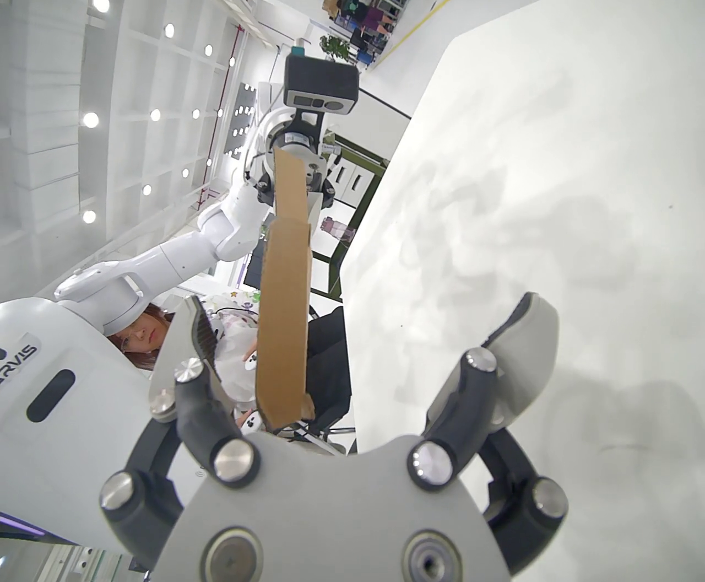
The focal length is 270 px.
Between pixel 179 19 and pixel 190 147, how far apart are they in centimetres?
217.7

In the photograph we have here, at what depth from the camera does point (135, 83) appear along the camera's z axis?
12.120 ft

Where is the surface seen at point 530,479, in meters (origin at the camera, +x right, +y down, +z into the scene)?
(0.048, 0.055, 0.065)

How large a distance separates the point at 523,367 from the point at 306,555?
0.235ft

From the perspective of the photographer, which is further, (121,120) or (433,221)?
(121,120)

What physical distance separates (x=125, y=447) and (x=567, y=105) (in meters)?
0.64

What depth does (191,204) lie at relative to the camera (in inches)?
230.02

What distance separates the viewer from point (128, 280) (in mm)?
496

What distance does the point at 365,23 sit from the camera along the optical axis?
2.90m

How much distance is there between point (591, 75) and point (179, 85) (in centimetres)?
618.1

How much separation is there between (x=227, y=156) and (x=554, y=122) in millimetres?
6718

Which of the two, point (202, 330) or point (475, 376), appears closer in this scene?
point (475, 376)

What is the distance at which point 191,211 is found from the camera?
19.595ft

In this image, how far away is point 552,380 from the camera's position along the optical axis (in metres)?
0.17

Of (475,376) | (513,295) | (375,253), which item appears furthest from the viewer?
(375,253)

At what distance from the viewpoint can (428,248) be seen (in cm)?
37.1

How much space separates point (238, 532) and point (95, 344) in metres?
0.48

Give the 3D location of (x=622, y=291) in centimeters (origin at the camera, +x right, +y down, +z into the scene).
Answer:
(16.5, 1.2, 14.9)

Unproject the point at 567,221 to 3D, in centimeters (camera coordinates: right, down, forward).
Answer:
(16.8, -3.9, 19.6)

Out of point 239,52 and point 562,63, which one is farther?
point 239,52

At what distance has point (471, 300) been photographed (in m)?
0.27

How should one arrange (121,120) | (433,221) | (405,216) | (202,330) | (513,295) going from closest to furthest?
(202,330) → (513,295) → (433,221) → (405,216) → (121,120)

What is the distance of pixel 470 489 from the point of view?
19.7 cm
